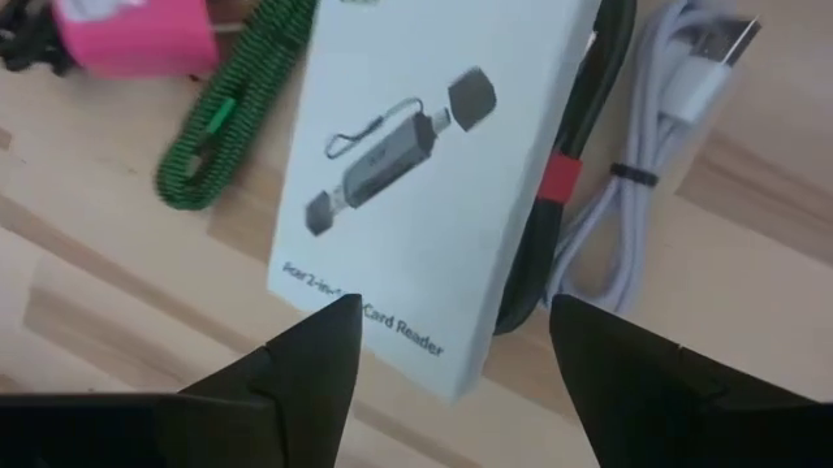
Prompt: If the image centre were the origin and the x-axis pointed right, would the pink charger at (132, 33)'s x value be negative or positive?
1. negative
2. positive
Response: 1.

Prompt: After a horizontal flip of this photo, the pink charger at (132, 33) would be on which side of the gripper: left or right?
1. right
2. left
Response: 1.

